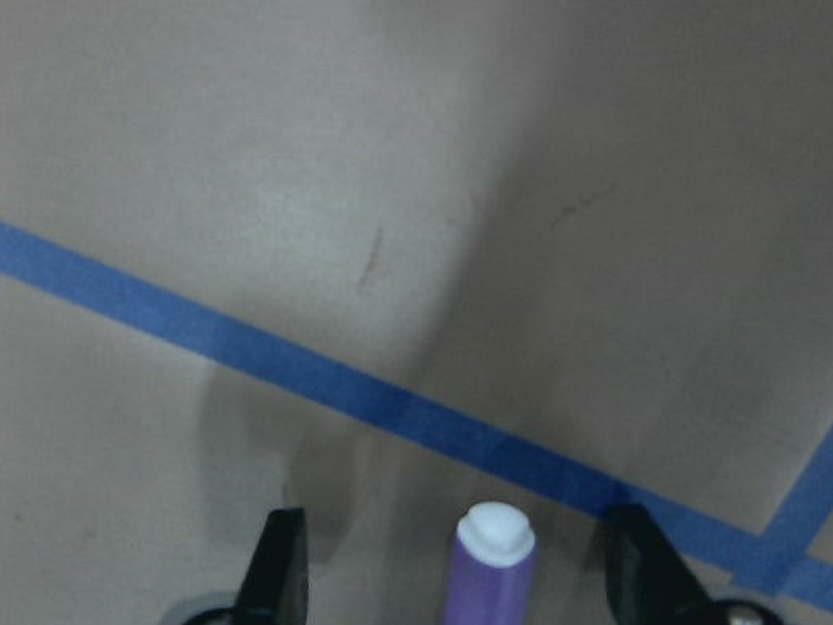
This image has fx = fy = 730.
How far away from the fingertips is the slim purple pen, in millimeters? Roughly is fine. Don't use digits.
Twenty-one millimetres
